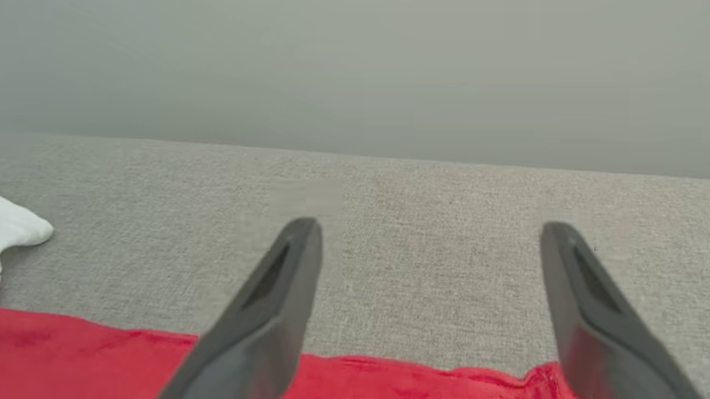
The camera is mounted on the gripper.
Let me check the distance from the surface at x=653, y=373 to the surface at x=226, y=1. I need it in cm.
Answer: 51.9 cm.
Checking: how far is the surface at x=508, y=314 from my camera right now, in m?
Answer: 0.244 m.
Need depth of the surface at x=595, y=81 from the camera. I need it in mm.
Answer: 459 mm.
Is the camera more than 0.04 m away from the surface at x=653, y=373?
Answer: Yes.
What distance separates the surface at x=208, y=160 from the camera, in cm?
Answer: 36.3 cm.
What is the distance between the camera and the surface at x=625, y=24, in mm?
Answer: 423 mm.
